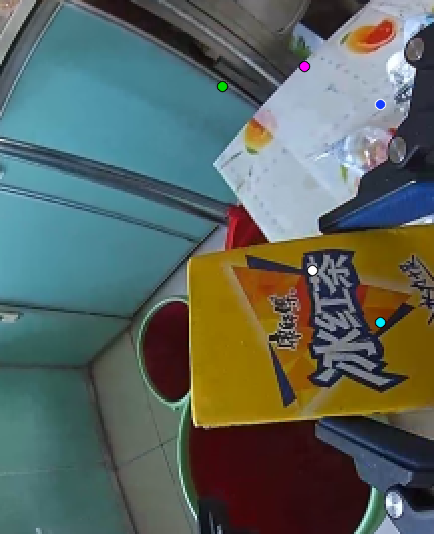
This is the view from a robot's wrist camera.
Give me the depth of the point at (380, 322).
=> 9.6 cm
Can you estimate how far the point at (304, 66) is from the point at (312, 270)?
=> 39.2 cm
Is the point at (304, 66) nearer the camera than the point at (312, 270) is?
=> no
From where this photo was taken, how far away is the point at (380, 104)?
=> 31.7 cm
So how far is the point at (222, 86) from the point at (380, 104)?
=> 46.6 cm
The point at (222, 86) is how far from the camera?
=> 70.1 cm
